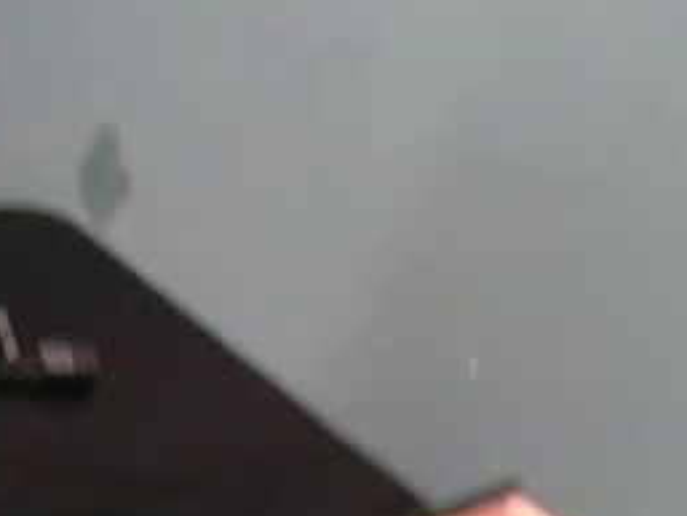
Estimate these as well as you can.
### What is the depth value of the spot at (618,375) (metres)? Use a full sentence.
The camera sees the spot at (618,375) at a depth of 0.439 m.

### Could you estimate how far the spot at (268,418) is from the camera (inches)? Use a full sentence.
From where the picture was taken, the spot at (268,418) is about 22.4 in away.

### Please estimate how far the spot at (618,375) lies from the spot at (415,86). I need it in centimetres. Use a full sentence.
From the spot at (618,375) to the spot at (415,86) it is 15.9 cm.

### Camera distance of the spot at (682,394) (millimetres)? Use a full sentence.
The camera is separated from the spot at (682,394) by 419 mm.

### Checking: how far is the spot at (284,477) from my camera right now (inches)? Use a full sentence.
From where the picture was taken, the spot at (284,477) is about 20.6 in away.

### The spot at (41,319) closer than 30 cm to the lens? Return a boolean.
false

